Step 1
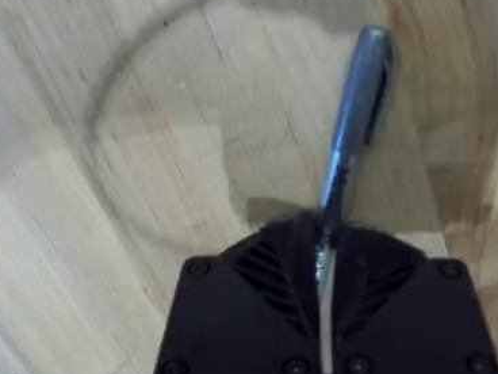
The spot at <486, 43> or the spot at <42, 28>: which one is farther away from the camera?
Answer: spot at <42, 28>
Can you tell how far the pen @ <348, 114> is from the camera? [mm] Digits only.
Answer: 180
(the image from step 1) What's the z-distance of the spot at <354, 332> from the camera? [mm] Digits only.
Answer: 136
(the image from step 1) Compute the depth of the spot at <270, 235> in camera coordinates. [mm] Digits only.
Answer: 177
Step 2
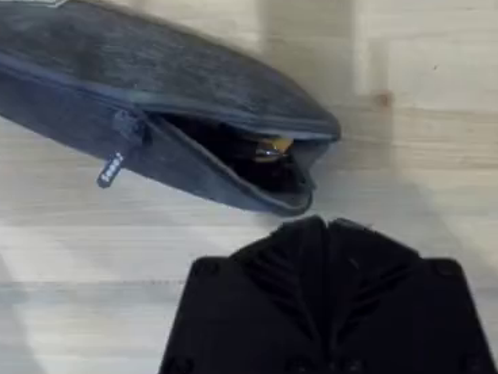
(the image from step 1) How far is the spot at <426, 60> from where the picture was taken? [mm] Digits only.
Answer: 167
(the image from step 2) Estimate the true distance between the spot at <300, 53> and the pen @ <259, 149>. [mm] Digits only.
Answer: 72
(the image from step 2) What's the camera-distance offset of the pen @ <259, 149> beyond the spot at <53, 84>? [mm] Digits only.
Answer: 62
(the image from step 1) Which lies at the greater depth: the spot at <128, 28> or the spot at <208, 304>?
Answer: spot at <128, 28>
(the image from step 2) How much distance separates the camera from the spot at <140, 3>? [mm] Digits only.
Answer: 323
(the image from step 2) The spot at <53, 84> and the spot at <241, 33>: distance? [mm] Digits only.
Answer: 124
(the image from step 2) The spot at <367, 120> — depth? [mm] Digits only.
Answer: 343
